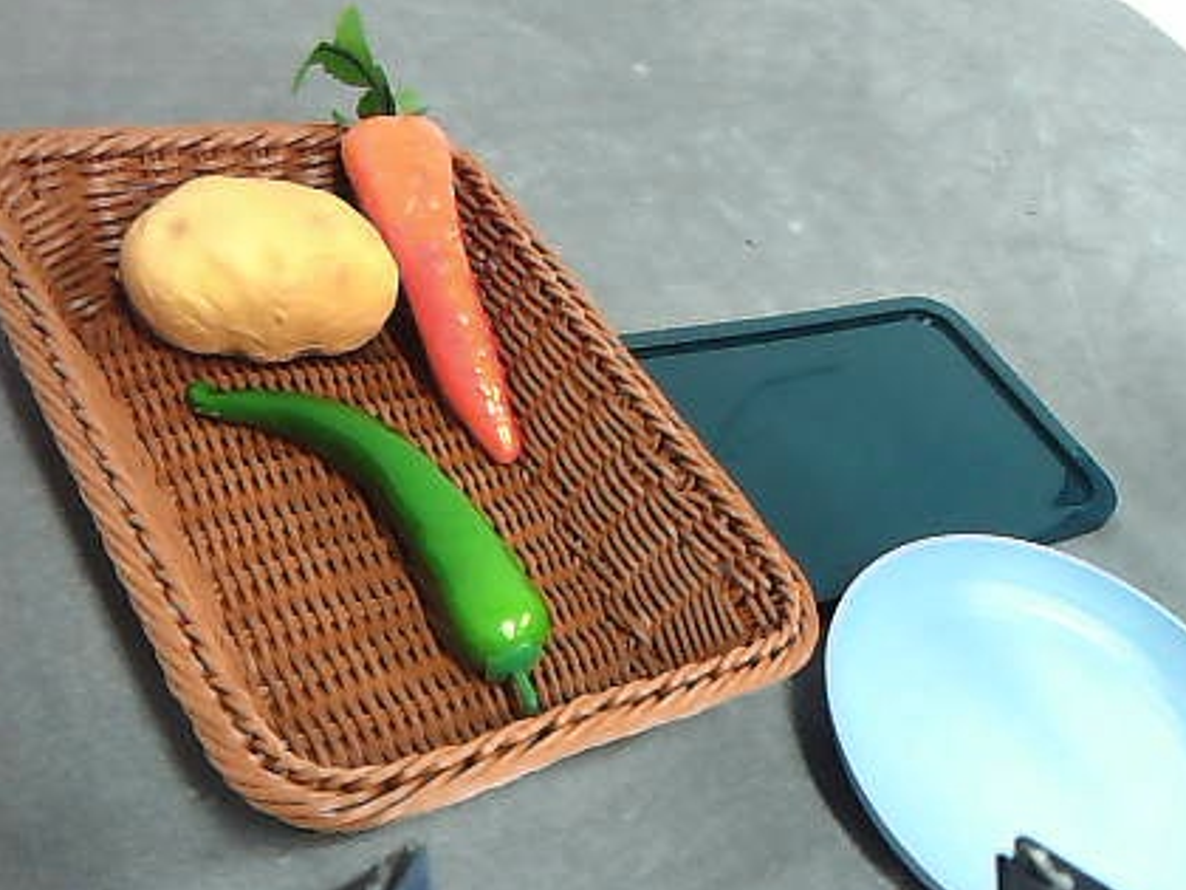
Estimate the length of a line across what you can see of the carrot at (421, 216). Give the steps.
Physical size ≈ 16.7 cm
Edge pixels: (336, 32), (519, 424)
Apparent size = sqrt((519 - 336)^2 + (424 - 32)^2) = 433 px
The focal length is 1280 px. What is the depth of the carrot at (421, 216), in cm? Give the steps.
Distance = focal length * physical size / apparent size = 1280 * 16.7 / 433 = 49.4 cm
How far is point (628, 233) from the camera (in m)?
0.641
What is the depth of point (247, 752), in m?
0.322
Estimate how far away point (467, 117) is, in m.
0.661
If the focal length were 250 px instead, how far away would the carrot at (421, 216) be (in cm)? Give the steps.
Distance = focal length * physical size / apparent size = 250 * 16.7 / 433 = 9.6 cm
